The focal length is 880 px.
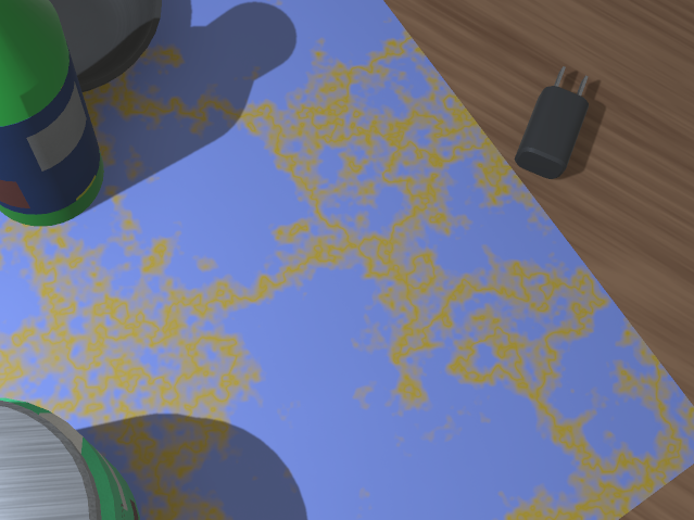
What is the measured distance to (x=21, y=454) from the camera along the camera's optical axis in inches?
10.76

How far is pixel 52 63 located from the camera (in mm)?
320

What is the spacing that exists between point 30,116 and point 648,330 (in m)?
0.303

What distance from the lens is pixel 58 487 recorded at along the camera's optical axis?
271 mm

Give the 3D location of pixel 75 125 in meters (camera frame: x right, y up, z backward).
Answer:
(-0.114, 0.056, -0.365)

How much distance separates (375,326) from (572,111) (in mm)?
150

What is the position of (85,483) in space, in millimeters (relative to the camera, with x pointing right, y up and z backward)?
(-82, -70, -273)

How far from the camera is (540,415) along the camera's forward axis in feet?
1.371

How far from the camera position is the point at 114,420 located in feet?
1.288

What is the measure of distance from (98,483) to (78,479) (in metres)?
0.017

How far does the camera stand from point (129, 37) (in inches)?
17.77

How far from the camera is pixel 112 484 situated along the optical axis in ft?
0.989

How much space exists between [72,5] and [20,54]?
16.6 cm

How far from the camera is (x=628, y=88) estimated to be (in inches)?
19.17

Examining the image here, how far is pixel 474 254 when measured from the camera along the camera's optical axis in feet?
1.450

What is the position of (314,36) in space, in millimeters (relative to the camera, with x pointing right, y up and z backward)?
(-18, 120, -474)
